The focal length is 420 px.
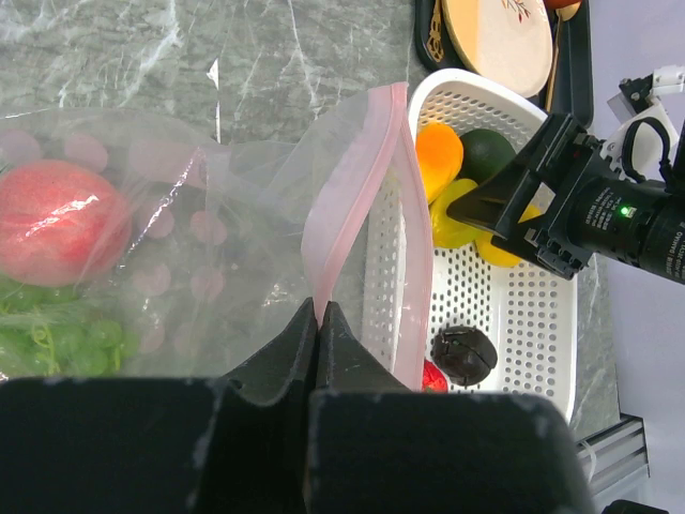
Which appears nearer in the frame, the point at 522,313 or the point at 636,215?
the point at 636,215

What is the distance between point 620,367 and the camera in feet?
2.244

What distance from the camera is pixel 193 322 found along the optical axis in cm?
32.7

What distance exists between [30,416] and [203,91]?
354 millimetres

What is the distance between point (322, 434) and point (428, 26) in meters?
0.534

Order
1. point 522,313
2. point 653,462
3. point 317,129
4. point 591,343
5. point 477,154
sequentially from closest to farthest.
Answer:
1. point 317,129
2. point 477,154
3. point 522,313
4. point 591,343
5. point 653,462

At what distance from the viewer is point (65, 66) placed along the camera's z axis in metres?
0.291

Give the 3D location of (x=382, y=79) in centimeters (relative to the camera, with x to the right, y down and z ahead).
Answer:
(4.4, -19.0, 44.0)

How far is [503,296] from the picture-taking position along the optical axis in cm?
49.7

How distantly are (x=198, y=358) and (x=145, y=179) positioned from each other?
0.468ft

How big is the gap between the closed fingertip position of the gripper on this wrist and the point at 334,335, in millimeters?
43

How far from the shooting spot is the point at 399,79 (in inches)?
17.80

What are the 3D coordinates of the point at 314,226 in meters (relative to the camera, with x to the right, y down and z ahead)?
(-0.010, -0.012, 0.158)

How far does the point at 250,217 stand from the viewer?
0.350m

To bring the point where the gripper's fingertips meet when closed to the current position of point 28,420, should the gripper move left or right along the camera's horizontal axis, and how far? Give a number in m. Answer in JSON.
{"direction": "left", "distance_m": 0.018}

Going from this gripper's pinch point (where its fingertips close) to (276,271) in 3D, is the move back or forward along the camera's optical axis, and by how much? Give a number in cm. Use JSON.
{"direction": "forward", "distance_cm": 20.3}

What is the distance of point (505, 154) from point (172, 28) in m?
0.337

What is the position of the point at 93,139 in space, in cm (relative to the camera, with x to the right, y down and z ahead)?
(-17.7, -8.6, 29.7)

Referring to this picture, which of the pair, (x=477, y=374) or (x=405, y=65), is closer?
(x=477, y=374)

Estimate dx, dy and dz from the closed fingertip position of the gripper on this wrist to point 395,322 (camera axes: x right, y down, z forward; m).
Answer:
(0.047, 0.031, 0.171)

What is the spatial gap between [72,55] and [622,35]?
765 mm

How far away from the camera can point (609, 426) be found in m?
0.623

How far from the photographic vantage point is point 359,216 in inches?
5.57

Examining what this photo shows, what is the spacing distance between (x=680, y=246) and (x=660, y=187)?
0.050 metres

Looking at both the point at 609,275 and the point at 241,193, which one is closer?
the point at 241,193

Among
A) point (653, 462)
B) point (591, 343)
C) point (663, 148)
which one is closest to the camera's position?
point (663, 148)

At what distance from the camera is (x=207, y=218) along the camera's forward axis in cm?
33.8
